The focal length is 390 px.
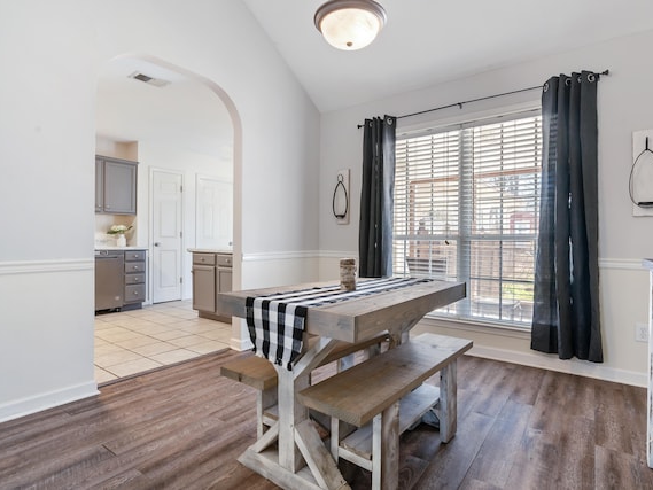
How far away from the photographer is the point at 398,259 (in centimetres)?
378

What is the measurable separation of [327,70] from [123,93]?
2256mm

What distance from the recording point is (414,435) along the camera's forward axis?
1977mm

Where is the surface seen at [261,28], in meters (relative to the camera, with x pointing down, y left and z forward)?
(-1.98, 0.59, 3.56)

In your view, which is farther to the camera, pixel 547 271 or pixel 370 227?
pixel 370 227

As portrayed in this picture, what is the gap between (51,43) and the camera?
7.47 ft

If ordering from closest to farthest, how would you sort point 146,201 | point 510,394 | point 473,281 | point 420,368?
point 420,368 < point 510,394 < point 473,281 < point 146,201

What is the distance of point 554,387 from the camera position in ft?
8.42

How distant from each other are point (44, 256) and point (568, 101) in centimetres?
357

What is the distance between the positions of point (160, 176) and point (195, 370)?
387cm

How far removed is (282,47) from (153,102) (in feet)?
5.82

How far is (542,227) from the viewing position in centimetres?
282

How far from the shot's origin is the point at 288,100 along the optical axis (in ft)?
12.7

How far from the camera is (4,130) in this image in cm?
212

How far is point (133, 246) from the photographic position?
5660 mm

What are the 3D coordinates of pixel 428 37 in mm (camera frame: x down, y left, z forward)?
(-1681, -828, 3120)

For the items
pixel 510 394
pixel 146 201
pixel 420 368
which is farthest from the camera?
pixel 146 201

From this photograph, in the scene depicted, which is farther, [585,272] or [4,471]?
[585,272]

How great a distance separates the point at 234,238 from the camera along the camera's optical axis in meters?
3.45

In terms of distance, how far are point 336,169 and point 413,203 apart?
0.95 meters

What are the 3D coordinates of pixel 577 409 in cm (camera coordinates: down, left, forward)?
(96, -148, 224)

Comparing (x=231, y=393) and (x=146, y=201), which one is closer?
(x=231, y=393)

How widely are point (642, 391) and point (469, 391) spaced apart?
1.12m
